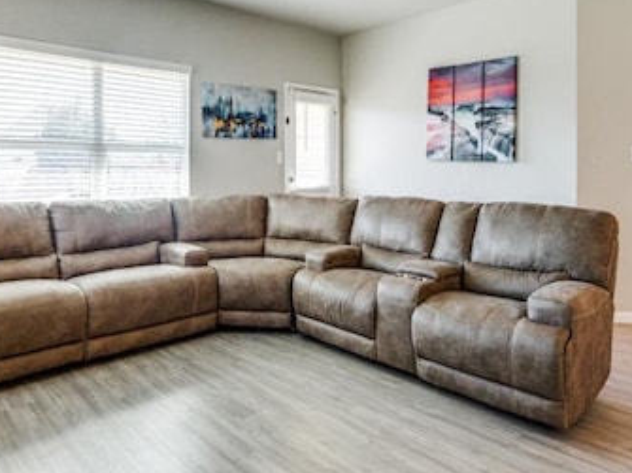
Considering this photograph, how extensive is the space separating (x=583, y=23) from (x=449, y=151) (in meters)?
1.55

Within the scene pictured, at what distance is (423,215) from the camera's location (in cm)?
364

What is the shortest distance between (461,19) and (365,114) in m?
1.48

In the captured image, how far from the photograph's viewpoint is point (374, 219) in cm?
392

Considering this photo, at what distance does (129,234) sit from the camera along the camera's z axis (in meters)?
3.73

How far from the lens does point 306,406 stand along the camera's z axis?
2.67 m

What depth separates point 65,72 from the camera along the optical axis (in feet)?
11.8

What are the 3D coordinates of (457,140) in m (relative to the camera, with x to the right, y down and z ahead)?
(1.37, -0.98, 4.81)

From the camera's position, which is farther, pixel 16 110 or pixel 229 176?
pixel 229 176

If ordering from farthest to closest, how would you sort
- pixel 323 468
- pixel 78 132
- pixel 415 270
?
pixel 78 132 → pixel 415 270 → pixel 323 468

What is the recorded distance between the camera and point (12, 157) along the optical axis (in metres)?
3.42

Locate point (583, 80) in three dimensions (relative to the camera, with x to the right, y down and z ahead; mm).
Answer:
(2196, -1328, 4061)

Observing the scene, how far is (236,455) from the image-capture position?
221cm

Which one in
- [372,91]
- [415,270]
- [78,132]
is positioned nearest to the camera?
[415,270]

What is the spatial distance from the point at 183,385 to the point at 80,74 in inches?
102

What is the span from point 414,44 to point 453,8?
0.54 meters

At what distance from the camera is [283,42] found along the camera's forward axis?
5.16 m

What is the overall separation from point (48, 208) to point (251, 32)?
2739mm

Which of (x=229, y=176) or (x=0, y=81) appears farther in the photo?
(x=229, y=176)

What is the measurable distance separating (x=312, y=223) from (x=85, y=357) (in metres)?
2.08

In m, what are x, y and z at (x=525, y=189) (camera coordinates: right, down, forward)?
(1.84, -0.46, 4.48)

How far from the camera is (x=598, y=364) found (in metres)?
2.71
